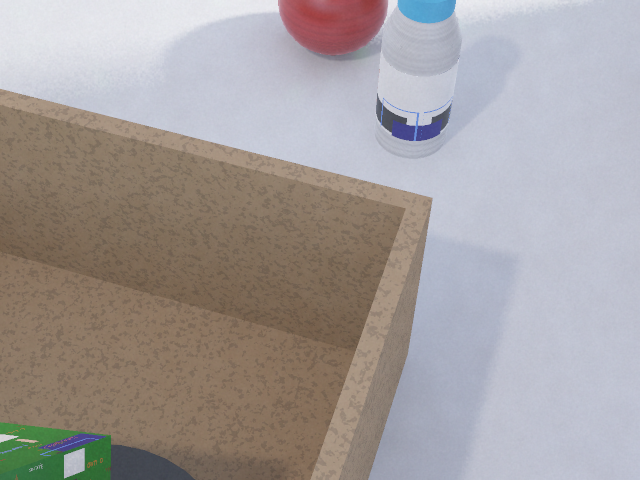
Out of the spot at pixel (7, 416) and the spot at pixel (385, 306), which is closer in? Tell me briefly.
the spot at pixel (385, 306)
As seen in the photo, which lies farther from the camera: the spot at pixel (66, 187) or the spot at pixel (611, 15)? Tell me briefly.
the spot at pixel (611, 15)
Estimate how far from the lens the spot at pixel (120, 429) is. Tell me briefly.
About 498 mm from the camera.
